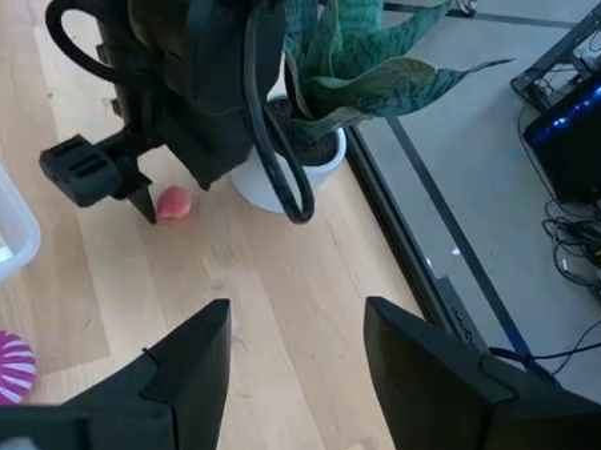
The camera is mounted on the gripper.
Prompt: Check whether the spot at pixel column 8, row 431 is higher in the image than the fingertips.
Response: No.

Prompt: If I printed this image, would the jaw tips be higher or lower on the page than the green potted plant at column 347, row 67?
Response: In the image, the jaw tips appear lower than the green potted plant at column 347, row 67.

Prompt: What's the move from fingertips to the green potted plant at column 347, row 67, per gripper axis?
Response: It needs 2.4 inches right, 2.6 inches up and 10.4 inches forward.

